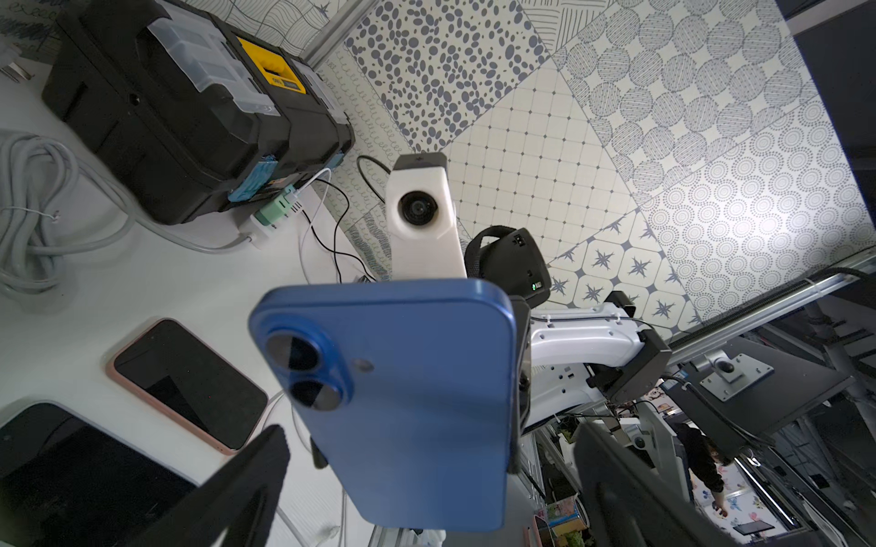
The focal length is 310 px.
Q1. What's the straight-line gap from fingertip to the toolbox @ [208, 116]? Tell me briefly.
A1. Looks like 400 millimetres.

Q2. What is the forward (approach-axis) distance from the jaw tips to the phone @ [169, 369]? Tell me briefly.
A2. About 173 millimetres along the axis.

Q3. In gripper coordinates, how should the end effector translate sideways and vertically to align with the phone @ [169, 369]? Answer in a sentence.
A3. In the gripper's own frame, pointing the fingers straight at the phone @ [169, 369] calls for a shift of 269 millimetres to the left and 142 millimetres down.

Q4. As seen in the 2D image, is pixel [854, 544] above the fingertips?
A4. No.

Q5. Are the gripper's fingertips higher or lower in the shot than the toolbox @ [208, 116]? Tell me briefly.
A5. The gripper's fingertips are lower in the shot.

